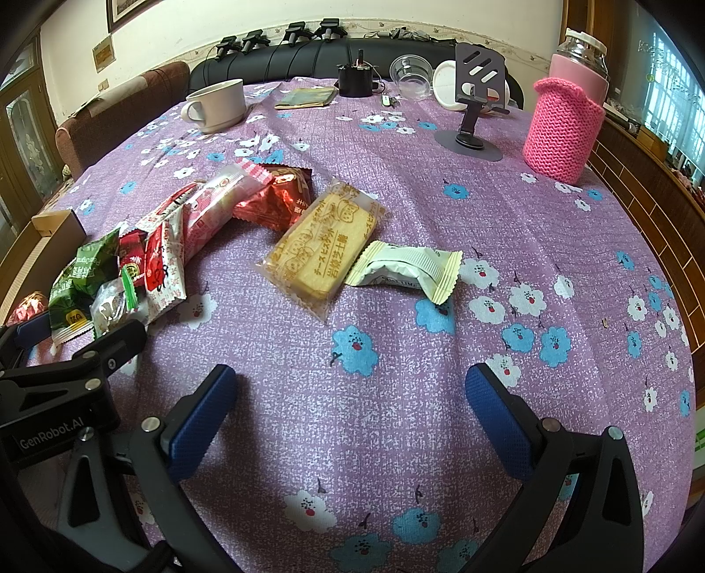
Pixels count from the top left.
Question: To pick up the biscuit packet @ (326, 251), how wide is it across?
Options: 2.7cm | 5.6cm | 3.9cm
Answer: 3.9cm

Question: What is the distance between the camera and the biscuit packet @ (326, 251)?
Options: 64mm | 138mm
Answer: 138mm

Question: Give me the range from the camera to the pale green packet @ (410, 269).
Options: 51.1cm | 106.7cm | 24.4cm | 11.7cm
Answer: 11.7cm

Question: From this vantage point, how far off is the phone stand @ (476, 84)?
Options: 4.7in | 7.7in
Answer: 7.7in

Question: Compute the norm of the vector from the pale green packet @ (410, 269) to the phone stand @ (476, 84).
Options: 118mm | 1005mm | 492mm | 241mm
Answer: 241mm

